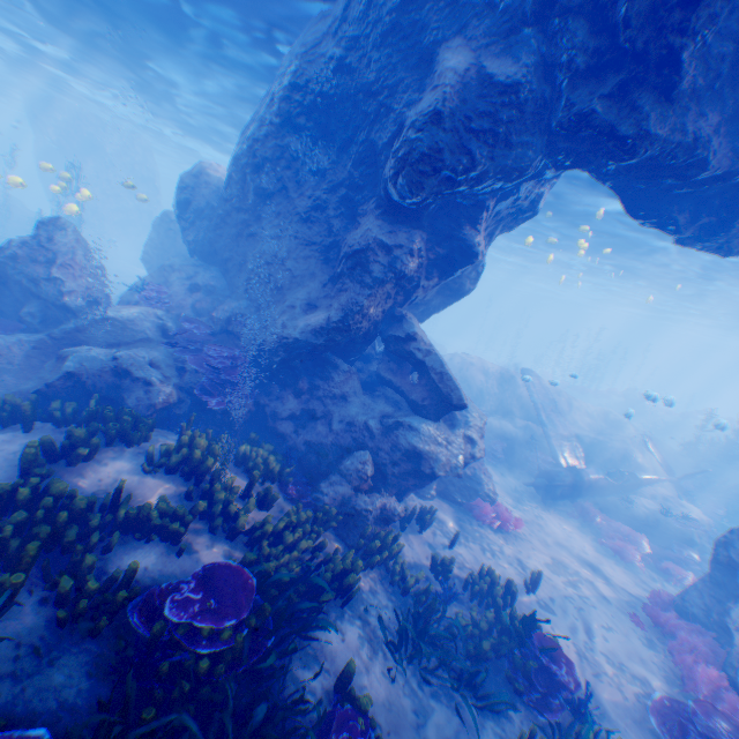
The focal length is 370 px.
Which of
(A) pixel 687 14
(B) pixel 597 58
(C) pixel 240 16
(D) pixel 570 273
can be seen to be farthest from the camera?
(D) pixel 570 273

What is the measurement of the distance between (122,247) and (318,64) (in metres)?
38.8

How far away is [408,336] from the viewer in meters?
9.93

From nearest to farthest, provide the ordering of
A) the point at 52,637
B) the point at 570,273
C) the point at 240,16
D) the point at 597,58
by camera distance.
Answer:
the point at 52,637, the point at 597,58, the point at 240,16, the point at 570,273

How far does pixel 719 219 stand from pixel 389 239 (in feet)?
25.2

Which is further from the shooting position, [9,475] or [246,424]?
[246,424]

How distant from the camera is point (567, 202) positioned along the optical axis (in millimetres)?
19062

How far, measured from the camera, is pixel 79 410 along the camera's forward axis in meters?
8.50

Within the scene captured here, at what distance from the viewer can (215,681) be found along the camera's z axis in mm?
4168

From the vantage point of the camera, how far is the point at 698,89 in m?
6.41

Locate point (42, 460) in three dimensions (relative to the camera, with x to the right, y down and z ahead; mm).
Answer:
(-5336, 1478, 6023)

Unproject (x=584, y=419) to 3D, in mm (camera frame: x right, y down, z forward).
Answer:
(13687, 3192, 23484)

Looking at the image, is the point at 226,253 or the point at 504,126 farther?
the point at 226,253

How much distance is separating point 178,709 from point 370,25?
12.5m

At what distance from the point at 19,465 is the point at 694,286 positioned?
38.9 m

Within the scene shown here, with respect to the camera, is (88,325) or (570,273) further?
(570,273)

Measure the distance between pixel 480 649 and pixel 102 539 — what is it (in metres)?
6.91

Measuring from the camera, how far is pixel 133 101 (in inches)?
1012

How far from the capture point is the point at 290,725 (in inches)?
179

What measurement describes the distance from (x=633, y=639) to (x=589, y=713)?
403 centimetres

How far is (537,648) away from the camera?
22.5 ft

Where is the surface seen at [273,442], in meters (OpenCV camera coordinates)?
(-2.71, 2.06, 10.38)

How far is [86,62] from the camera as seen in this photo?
68.4ft
